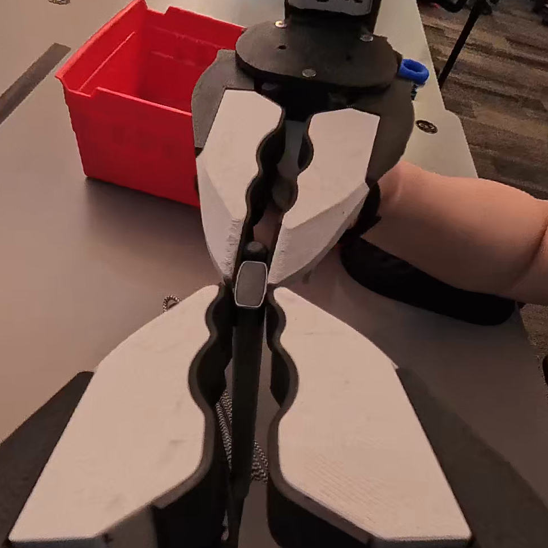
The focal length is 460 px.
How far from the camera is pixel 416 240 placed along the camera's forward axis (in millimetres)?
391

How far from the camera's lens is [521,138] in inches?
99.08

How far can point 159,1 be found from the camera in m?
0.898

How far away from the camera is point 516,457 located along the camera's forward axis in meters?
0.362

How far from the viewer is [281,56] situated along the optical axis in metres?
0.212

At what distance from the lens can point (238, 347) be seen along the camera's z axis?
5.36 inches

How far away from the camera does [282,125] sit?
0.190 m

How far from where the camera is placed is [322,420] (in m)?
0.081

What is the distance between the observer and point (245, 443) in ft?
0.503

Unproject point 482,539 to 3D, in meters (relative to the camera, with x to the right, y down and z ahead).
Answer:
(0.029, 0.037, 0.061)
